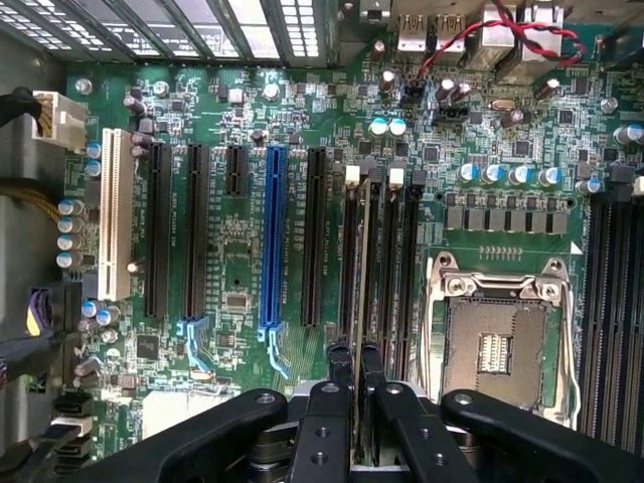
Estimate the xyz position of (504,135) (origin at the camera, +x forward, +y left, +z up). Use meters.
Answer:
(0.200, -0.093, 0.056)

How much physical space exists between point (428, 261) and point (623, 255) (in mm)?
97

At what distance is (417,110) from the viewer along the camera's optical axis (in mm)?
201

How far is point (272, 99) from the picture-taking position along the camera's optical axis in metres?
0.203

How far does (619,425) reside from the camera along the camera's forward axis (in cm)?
19.9

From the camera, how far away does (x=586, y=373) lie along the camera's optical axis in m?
0.199

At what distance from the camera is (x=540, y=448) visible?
0.274 feet

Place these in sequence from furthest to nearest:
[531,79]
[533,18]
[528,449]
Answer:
[531,79], [533,18], [528,449]

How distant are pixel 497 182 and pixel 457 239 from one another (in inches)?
1.39

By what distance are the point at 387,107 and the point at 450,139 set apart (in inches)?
1.41

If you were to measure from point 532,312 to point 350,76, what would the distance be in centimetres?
15.2

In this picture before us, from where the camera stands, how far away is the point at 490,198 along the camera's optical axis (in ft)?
0.656

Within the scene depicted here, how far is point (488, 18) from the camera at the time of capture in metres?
0.171

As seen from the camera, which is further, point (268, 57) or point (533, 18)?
point (268, 57)

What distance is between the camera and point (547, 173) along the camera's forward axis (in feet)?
0.629

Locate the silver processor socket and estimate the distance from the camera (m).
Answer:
(497, 347), 0.202 m

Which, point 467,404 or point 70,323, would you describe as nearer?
point 467,404

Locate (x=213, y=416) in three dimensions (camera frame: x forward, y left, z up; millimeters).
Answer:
(93, 25, -40)
